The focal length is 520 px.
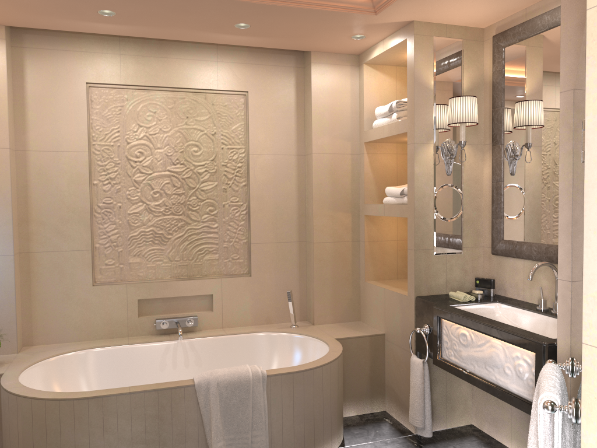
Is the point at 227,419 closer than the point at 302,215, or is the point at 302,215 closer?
the point at 227,419

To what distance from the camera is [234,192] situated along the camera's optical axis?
12.1 feet

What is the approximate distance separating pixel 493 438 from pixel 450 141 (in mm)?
1806

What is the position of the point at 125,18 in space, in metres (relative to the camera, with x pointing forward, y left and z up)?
(2.97, 0.99, 1.18)

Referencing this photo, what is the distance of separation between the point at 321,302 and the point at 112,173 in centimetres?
170

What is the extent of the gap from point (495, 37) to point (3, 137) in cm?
298

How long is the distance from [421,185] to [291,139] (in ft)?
3.65

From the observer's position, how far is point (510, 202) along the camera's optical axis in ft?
9.86

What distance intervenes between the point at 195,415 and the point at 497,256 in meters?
1.97

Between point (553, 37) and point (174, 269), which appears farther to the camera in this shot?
point (174, 269)

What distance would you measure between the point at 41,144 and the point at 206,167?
1045 millimetres

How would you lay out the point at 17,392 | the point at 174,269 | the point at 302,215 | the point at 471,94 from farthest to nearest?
the point at 302,215, the point at 174,269, the point at 471,94, the point at 17,392

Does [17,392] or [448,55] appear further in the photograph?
[448,55]

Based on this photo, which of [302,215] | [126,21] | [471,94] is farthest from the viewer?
[302,215]

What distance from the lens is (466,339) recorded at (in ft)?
8.62

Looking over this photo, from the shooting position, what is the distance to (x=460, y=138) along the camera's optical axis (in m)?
3.03

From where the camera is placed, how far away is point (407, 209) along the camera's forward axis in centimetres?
319

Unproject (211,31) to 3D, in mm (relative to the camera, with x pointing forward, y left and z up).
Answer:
(3202, 536, 1193)

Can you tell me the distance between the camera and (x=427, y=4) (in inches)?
111

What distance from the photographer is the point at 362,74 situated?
147 inches

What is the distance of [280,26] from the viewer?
123 inches

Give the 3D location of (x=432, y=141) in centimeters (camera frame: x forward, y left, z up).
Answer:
(313, -81, 50)

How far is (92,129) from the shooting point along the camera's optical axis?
3.39 metres
